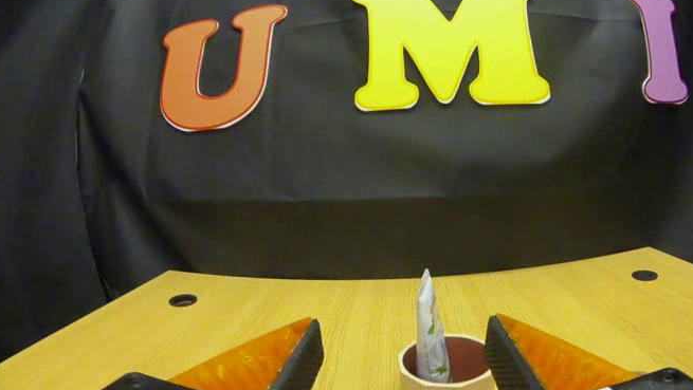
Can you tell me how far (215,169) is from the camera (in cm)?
59.1

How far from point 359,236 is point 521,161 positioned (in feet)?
1.007

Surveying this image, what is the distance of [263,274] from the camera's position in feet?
2.026

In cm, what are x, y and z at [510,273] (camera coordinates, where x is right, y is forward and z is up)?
(28.5, 53.4, -16.1)

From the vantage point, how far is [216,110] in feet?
1.920

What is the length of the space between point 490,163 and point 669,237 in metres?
0.445

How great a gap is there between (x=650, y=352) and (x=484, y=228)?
355 mm

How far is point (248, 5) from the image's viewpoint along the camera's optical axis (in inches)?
22.64

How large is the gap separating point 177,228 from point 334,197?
0.343 m

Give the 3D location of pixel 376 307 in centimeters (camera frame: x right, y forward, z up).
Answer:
(3.9, 48.0, -19.1)

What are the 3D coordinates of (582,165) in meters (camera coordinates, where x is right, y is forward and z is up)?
(0.402, 0.477, 0.058)

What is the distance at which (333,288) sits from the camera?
56.2cm

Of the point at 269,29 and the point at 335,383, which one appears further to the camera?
the point at 269,29

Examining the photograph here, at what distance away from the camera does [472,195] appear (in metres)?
0.520

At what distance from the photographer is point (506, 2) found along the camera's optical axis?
47.6 centimetres

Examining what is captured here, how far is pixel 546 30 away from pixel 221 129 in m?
0.629

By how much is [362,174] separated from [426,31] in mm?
305

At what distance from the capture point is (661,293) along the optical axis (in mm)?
330

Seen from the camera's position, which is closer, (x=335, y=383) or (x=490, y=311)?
(x=335, y=383)

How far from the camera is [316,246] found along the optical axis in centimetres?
58.7

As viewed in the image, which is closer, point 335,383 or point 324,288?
point 335,383
